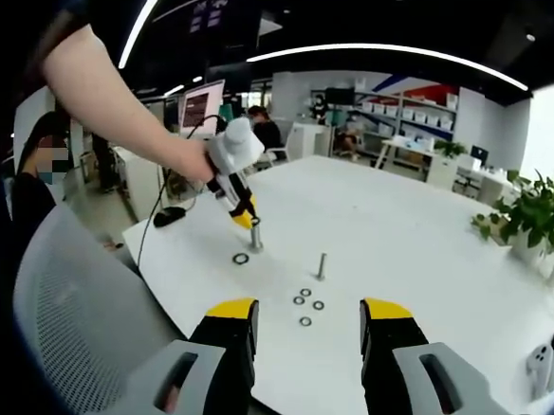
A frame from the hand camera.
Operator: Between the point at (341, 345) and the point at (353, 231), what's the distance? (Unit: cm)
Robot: 32.0
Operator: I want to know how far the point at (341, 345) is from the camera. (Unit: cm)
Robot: 23.0
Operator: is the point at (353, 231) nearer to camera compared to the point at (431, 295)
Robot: no
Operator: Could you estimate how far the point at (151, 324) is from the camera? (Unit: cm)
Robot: 25.3
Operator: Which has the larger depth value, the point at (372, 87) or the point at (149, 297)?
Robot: point at (372, 87)
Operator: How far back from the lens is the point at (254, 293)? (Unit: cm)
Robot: 32.8
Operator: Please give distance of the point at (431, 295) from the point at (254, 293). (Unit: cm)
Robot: 34.5
